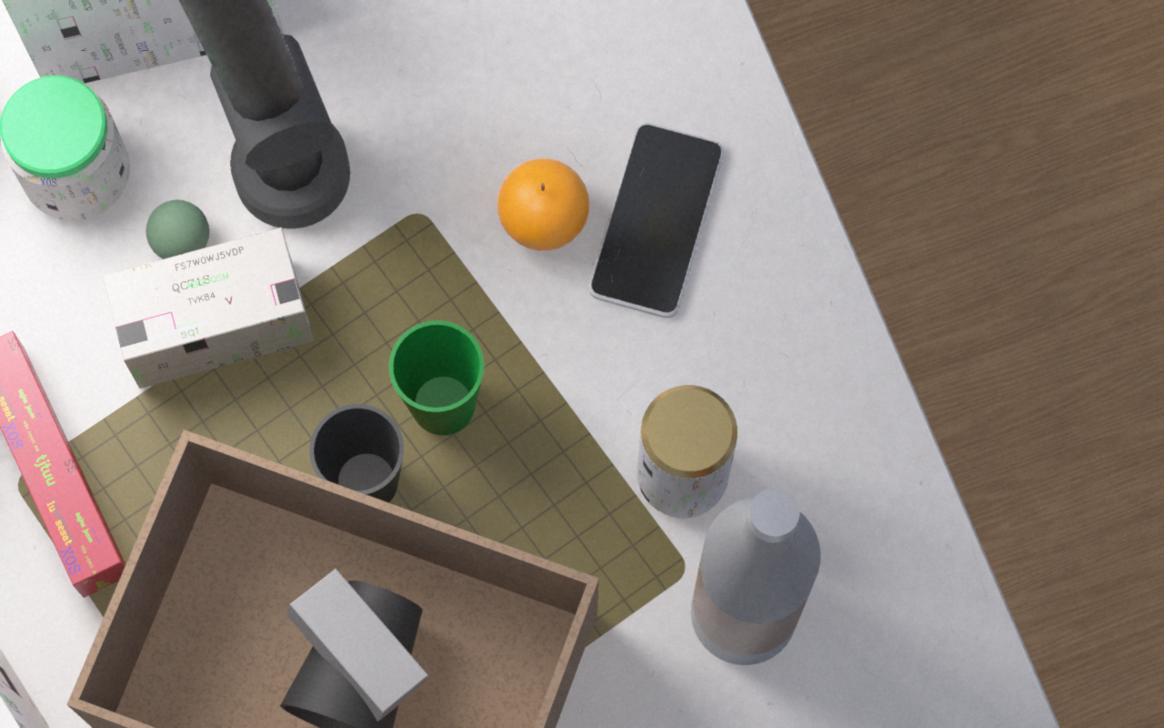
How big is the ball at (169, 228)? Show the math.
True size: about 4.4 cm
Edges: (146, 235), (205, 219)
Apparent size = sqrt((205 - 146)^2 + (235 - 219)^2) = 61 px
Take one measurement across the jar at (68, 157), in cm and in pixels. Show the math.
True size: about 11.4 cm
Edges: (30, 81), (97, 214)
Apparent size = sqrt((97 - 30)^2 + (214 - 81)^2) = 149 px
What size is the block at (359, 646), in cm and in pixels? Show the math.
True size: about 9.9 cm
Edges: (309, 589), (404, 699)
Apparent size = sqrt((404 - 309)^2 + (699 - 589)^2) = 145 px
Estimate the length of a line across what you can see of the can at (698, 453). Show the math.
True size: about 6.4 cm
Edges: (639, 442), (732, 460)
Apparent size = sqrt((732 - 639)^2 + (460 - 442)^2) = 95 px
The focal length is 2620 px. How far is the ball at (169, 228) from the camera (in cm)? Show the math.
Distance = focal length * true size / apparent size = 2620 * 4.4 / 61 = 189.0 cm
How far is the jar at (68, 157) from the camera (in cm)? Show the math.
Distance = focal length * true size / apparent size = 2620 * 11.4 / 149 = 200.5 cm
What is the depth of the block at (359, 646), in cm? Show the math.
Distance = focal length * true size / apparent size = 2620 * 9.9 / 145 = 178.9 cm
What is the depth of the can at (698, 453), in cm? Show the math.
Distance = focal length * true size / apparent size = 2620 * 6.4 / 95 = 176.5 cm
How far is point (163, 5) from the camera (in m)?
1.890
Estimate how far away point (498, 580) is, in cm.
184.2
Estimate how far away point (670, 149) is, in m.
1.957
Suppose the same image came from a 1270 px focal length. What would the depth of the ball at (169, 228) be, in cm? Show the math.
Distance = focal length * true size / apparent size = 1270 * 4.4 / 61 = 91.6 cm
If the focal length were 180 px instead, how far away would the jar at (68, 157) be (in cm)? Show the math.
Distance = focal length * true size / apparent size = 180 * 11.4 / 149 = 13.8 cm
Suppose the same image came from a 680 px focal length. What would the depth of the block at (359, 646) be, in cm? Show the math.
Distance = focal length * true size / apparent size = 680 * 9.9 / 145 = 46.4 cm
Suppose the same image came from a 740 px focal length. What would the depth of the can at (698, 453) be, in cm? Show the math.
Distance = focal length * true size / apparent size = 740 * 6.4 / 95 = 49.9 cm
